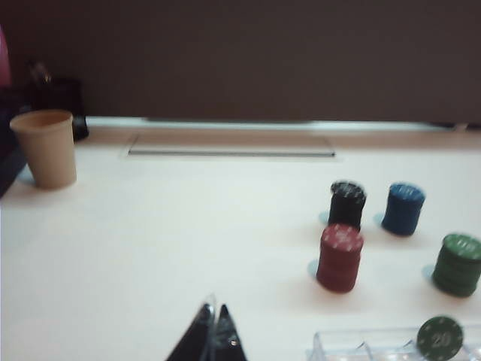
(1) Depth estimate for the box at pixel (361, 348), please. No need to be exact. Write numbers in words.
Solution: two hundred eighty-five millimetres
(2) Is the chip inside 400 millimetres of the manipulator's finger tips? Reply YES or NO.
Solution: YES
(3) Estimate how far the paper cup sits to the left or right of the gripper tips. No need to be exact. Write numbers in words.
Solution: two hundred fifty-eight millimetres to the left
